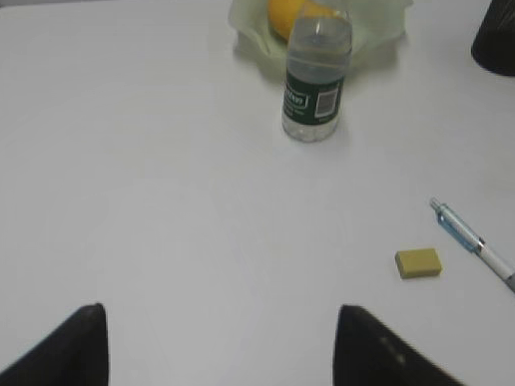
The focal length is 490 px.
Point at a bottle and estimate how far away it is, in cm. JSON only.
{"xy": [318, 57], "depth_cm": 44.0}
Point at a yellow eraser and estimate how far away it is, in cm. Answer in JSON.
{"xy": [415, 263], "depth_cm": 41.5}
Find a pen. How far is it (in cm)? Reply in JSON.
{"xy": [449, 220], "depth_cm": 44.3}
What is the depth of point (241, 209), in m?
0.470
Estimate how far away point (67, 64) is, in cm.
61.8
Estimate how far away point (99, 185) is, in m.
0.499
